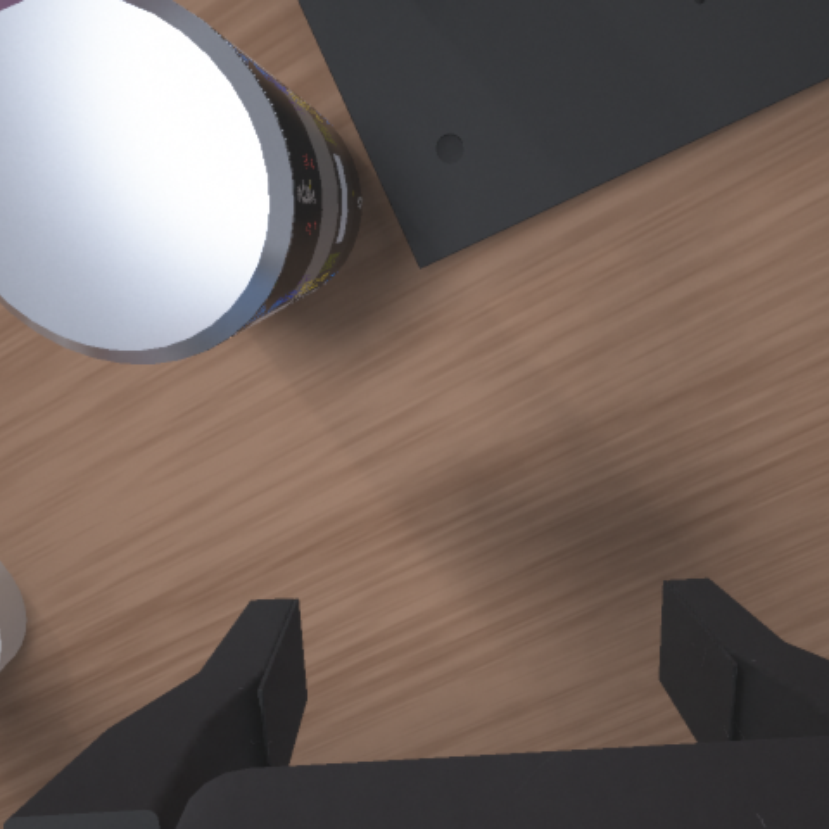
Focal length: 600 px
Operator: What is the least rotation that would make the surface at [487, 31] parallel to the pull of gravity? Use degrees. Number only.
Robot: 90
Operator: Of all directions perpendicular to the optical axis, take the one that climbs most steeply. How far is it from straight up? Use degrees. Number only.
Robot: 71
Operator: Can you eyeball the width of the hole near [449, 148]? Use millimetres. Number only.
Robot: 9
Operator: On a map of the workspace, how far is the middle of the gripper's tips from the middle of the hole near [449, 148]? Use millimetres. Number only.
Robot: 105
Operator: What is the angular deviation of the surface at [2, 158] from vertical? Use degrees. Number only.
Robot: 90
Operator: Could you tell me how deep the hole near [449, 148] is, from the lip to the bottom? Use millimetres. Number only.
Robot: 3
